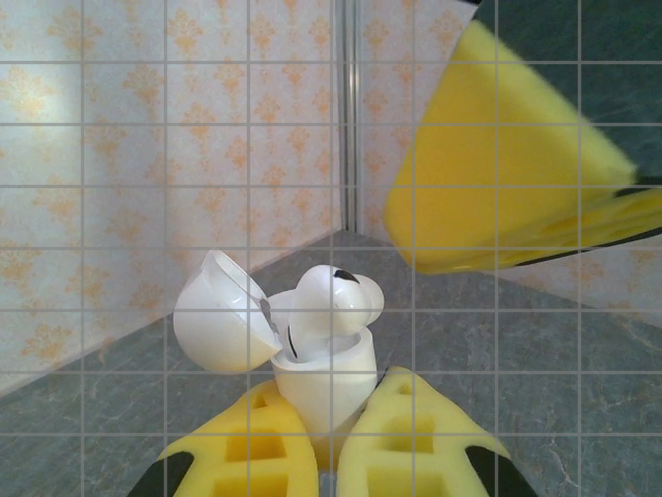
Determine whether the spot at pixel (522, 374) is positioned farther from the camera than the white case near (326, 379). Yes.
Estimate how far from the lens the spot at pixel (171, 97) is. Roughly 0.590 metres.
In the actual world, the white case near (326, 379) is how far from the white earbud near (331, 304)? Roughly 0.014 metres.
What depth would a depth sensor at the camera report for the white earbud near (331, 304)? Roughly 0.076 metres.
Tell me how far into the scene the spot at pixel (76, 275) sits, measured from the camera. Roughly 0.552 metres.
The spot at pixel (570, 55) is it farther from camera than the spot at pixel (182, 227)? No.
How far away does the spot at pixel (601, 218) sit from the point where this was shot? Roughly 0.068 metres.
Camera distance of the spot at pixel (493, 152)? Roughly 0.062 metres.
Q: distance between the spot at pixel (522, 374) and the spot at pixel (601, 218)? Roughly 0.513 metres.
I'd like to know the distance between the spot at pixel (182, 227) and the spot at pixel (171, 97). Roughly 0.197 metres.
